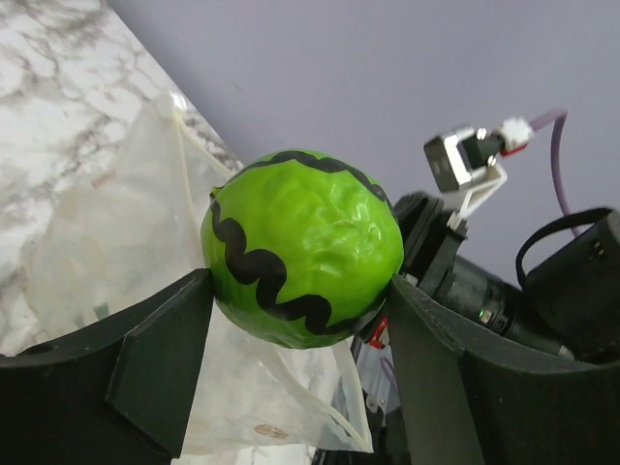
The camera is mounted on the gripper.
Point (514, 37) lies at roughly 49.7 cm from the camera.
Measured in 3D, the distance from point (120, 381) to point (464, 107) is 59.3 cm.
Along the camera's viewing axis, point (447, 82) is 55.2 cm out.
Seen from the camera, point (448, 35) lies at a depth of 52.3 cm.
